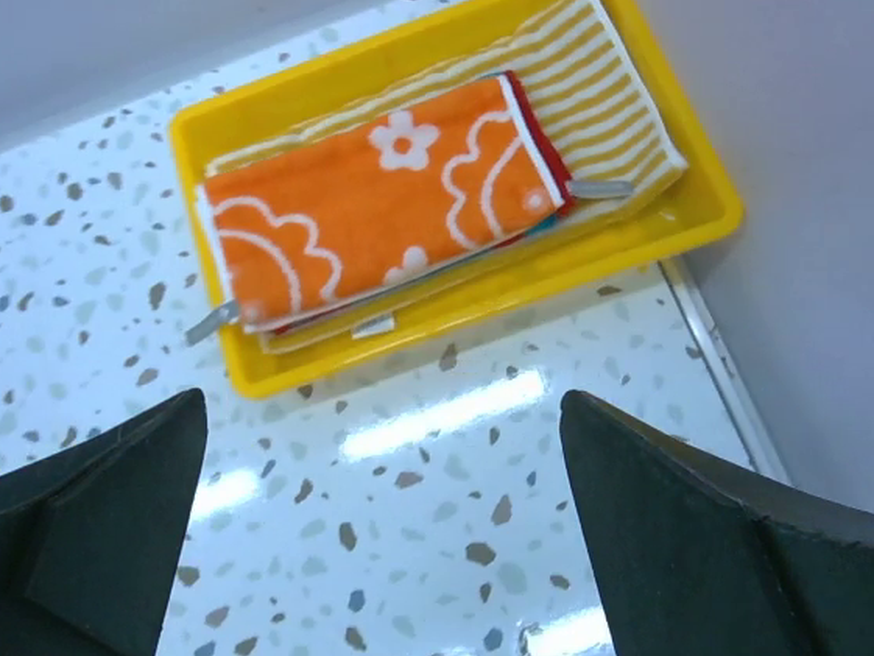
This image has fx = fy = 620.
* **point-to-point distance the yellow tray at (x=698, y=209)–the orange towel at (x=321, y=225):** 10.8 inches.
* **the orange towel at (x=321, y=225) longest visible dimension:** 9.7 inches.
